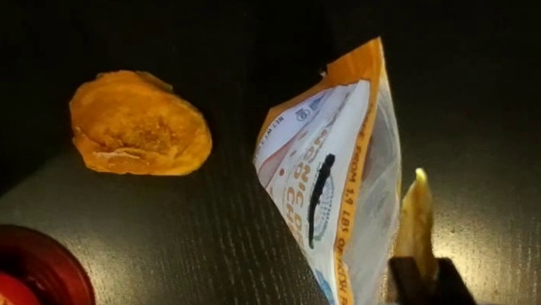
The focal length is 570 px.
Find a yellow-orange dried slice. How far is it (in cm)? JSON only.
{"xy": [141, 128], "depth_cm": 40.3}
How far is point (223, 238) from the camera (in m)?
0.43
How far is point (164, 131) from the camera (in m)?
0.40
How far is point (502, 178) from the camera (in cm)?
41.3
